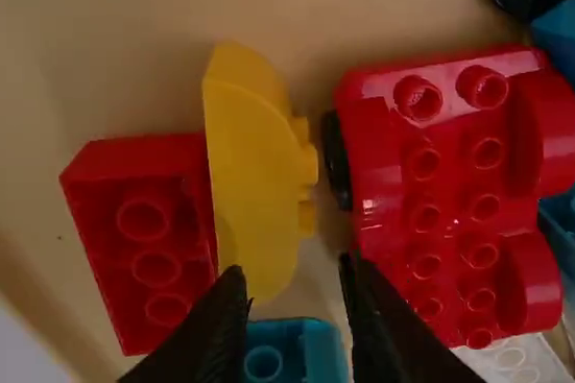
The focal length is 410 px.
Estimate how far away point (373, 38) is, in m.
0.110
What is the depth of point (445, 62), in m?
0.097
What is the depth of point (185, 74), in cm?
11.0
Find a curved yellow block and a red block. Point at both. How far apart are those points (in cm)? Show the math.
Curved yellow block: pixel (255, 174), depth: about 9.1 cm
Red block: pixel (148, 246), depth: about 10.0 cm
Offset across the image: about 3.3 cm
Depth offset = 10.0 - 9.1 = 0.9 cm
Straight-line distance = sqrt(offset across the image^2 + depth offset^2) = sqrt(3.3^2 + 0.9^2) = 3.4 cm
